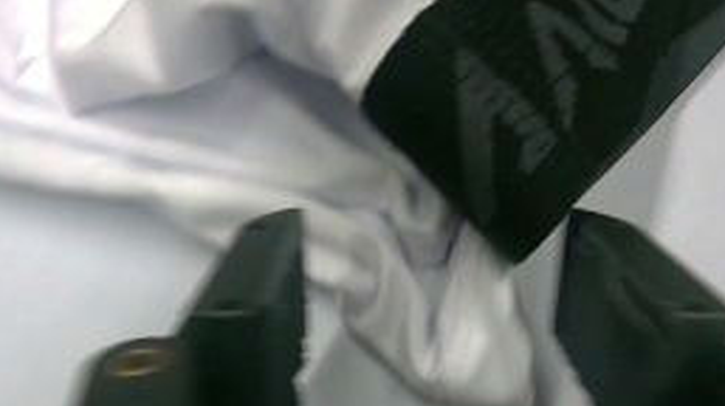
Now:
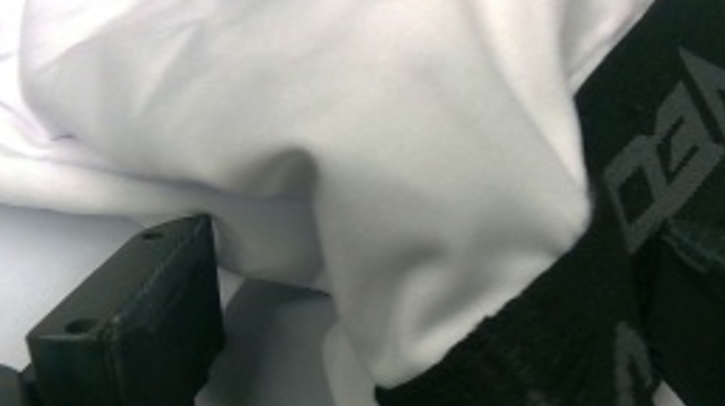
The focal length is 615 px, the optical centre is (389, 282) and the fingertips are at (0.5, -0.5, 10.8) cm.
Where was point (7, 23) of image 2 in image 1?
[32, 32]
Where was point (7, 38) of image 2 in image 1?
[33, 42]
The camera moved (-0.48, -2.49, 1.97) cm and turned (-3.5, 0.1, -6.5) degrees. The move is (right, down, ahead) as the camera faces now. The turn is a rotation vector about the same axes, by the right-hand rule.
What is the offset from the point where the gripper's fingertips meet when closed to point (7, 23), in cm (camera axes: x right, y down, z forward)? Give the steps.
Same point in image 1: (32, 32)
Lens distortion: small
With the camera's turn undone = (32, 32) rotated by (3.5, -0.1, 6.5) degrees = (54, -54)
Parallax in y = -54 - 23 = -77 px
Pixels from centre = -54 - 282 = -336 px
Depth = (focal length · move down - pixels from centre · move ahead) / parallax = (615 · (-2.49) - (-336) · 1.97) / (-77) = (-1531.35 - (-661.92)) / (-77) = -869.43 / (-77) = 11.3 cm
Right of the camera = (x - centre x) · depth / focal length = (7 - 389) · 11.3 / 615 = -7.0 cm
Down from the camera = (y - centre y) · depth / focal length = (23 - 282) · 11.3 / 615 = -4.8 cm
From the fingertips = (right, down, depth) - fingertips = (-7.0, -4.8, 11.3) - (0.5, -0.5, 10.8) = (-7.5, -4.3, 0.5) cm
Would closing now pinch that exact spot? no
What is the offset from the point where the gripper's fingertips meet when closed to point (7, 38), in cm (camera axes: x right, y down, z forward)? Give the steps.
Same point in image 1: (33, 42)
Lens distortion: small
With the camera's turn undone = (33, 42) rotated by (3.5, -0.1, 6.5) degrees = (54, -43)
Parallax in y = -43 - 38 = -81 px
Pixels from centre = -43 - 282 = -325 px
Depth = (focal length · move down - pixels from centre · move ahead) / parallax = (615 · (-2.49) - (-325) · 1.97) / (-81) = (-1531.35 - (-640.25)) / (-81) = -891.1 / (-81) = 11.0 cm
Right of the camera = (x - centre x) · depth / focal length = (7 - 389) · 11.0 / 615 = -6.8 cm
Down from the camera = (y - centre y) · depth / focal length = (38 - 282) · 11.0 / 615 = -4.4 cm
From the fingertips = (right, down, depth) - fingertips = (-6.8, -4.4, 11.0) - (0.5, -0.5, 10.8) = (-7.3, -3.9, 0.2) cm
Would closing now pinch that exact spot? no
